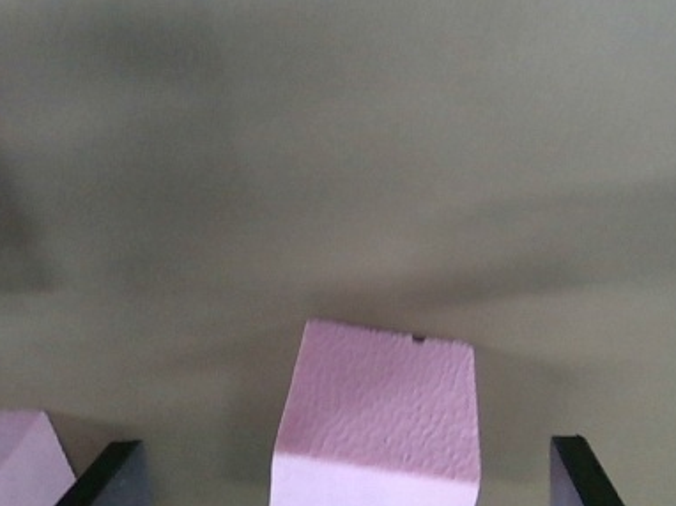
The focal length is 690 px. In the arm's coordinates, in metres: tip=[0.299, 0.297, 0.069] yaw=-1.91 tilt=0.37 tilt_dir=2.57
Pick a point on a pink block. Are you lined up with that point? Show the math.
Pink block: at (377, 453)
Going straight down, the gripper lands at: (380, 273)
Gap right in the image ≈ 0.003 m
Gap up in the image ≈ -0.027 m
Image right, in the arm's axes = (cos(yaw), sin(yaw)) = (cos(-1.91), sin(-1.91)) = (-0.333, -0.943)
Image up, in the arm's axes = (-sin(yaw), cos(yaw)) = (0.943, -0.333)
Move = gap right * image right + gap up * image up = 0.003 * (-0.333, -0.943) + (-0.027) * (0.943, -0.333) = (-0.026, 0.006) m
New position = tip + move = (0.299, 0.297) + (-0.026, 0.006) = (0.273, 0.303) m
Length of the move = sqrt((-0.026)^2 + 0.006^2) = 0.027 m
Lined up (within 0.02 m)? 0.027 >= 0.02, so no
